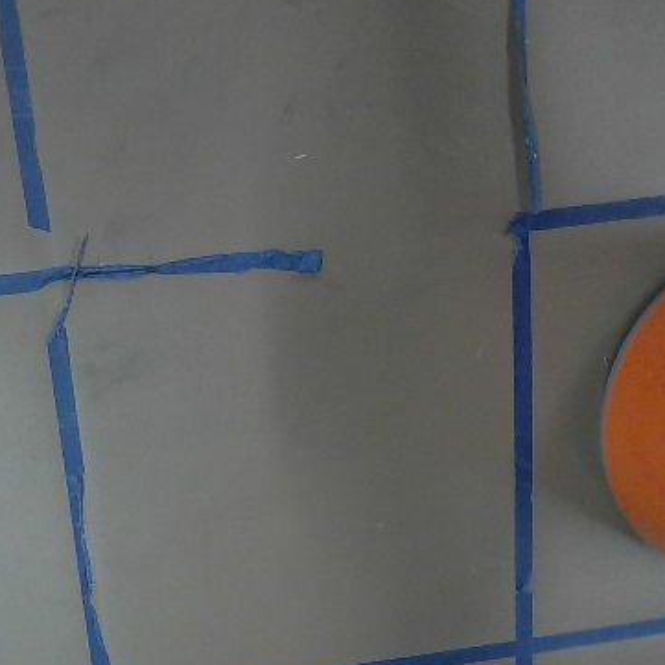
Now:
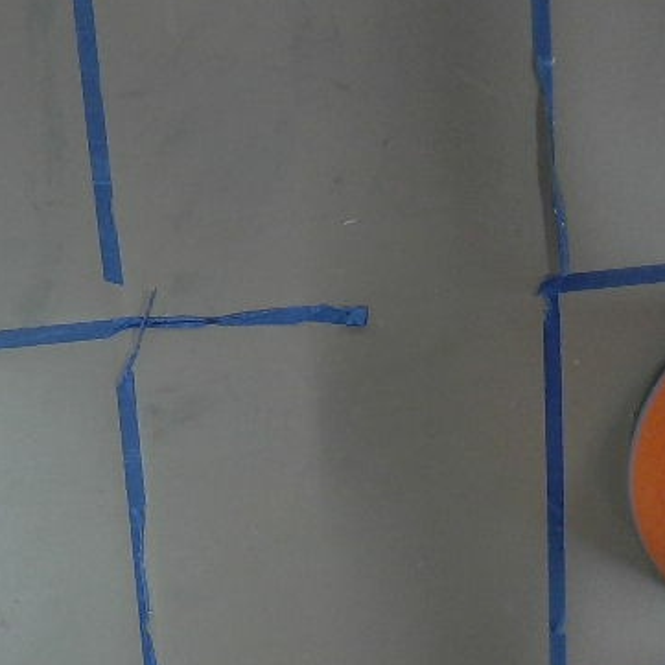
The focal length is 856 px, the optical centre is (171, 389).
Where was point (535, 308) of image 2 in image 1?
[503, 249]
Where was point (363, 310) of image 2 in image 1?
[317, 255]
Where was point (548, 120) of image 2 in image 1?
[519, 38]
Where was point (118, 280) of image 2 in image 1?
[45, 226]
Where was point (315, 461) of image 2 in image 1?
[267, 420]
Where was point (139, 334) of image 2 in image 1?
[70, 286]
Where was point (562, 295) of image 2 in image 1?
[533, 234]
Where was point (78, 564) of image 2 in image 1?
[13, 536]
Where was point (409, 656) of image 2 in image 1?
[369, 621]
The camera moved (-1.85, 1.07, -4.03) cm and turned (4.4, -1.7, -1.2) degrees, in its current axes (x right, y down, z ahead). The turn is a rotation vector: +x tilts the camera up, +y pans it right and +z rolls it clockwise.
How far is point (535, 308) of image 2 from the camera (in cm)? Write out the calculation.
In image 1: (503, 249)
Lens distortion: small
Without the rotation = (503, 249) rotated by (-4.4, 1.7, 1.2) degrees = (532, 322)
Parallax in y = 322 - 308 = 14 px
Pixels from centre = 322 - 389 = -67 px
Depth = (focal length * move down - pixels from centre * move ahead) / parallax = (856 * 1.07 - (-67) * (-4.03)) / 14 = (915.92 - 270.01) / 14 = 645.91 / 14 = 46.1 cm
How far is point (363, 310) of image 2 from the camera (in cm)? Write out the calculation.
In image 1: (317, 255)
Lens distortion: small
Without the rotation = (317, 255) rotated by (-4.4, 1.7, 1.2) degrees = (344, 324)
Parallax in x = 344 - 363 = -19 px
Pixels from centre = 344 - 171 = 173 px
Depth = (focal length * move right - pixels from centre * move ahead) / parallax = (856 * (-1.85) - 173 * (-4.03)) / (-19) = (-1583.6 - (-697.19)) / (-19) = -886.41 / (-19) = 46.7 cm
